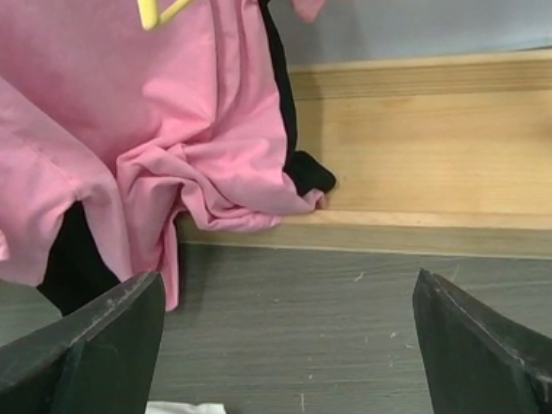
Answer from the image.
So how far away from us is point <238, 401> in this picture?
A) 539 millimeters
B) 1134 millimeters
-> A
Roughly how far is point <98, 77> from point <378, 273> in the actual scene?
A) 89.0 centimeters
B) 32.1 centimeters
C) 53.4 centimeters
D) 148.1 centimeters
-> B
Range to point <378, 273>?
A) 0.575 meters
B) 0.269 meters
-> A
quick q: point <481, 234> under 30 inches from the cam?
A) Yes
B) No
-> A
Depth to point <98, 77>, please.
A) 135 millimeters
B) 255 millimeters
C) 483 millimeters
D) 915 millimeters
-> C
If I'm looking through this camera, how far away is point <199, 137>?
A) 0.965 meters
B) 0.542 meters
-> B
